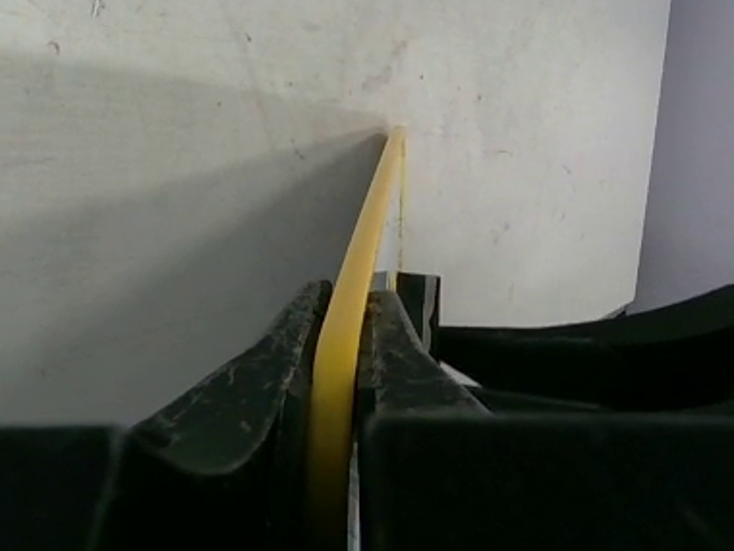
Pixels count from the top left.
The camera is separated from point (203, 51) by 0.268 m.
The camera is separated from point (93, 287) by 0.252 m.
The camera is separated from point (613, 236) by 0.706 m.
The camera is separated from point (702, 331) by 0.275 m.
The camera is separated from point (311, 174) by 0.332 m.
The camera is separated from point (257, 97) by 0.295 m.
